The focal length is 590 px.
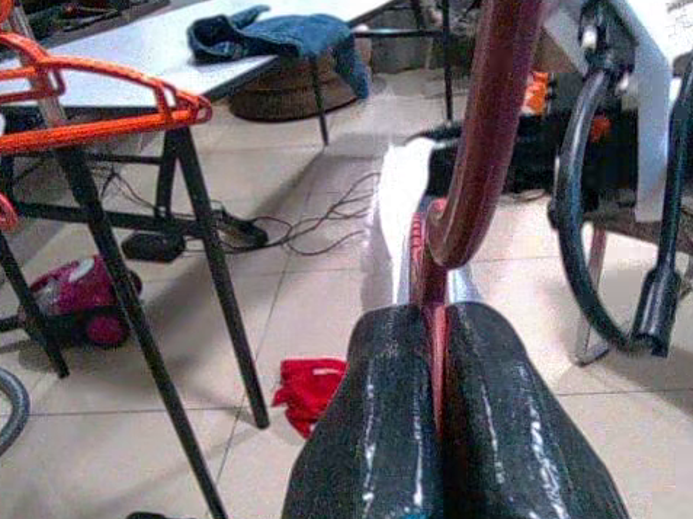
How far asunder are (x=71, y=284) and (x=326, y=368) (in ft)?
2.086

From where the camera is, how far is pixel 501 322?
8.6 centimetres

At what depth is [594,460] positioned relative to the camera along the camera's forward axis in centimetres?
6.2

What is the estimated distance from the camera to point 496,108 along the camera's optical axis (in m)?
0.060

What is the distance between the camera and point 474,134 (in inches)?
2.47

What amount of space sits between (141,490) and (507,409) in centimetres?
115.7

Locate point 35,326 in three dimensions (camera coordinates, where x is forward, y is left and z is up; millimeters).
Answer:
(1295, 663, -144)

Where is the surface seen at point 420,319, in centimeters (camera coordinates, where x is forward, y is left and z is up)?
(8.8, -1.1, -0.9)

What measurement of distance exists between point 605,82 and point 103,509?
1.127 m

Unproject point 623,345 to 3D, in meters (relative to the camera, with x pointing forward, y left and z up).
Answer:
(0.157, -0.076, -0.023)

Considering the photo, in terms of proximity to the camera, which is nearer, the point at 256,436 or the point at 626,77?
the point at 626,77

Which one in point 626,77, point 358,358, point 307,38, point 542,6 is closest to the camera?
point 542,6

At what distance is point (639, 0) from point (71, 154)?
619mm

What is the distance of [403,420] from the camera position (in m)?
0.065

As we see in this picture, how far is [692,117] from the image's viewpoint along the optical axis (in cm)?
22.1

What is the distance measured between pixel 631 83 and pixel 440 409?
16.3cm

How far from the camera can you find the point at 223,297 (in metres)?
1.019

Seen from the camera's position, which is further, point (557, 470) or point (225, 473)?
point (225, 473)

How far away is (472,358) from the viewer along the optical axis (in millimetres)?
76

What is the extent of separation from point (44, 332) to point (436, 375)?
1399 mm

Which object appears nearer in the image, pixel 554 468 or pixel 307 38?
pixel 554 468

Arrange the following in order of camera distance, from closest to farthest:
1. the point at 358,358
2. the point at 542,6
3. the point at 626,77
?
the point at 542,6 → the point at 358,358 → the point at 626,77

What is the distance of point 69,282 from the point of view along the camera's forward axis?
1.398 m
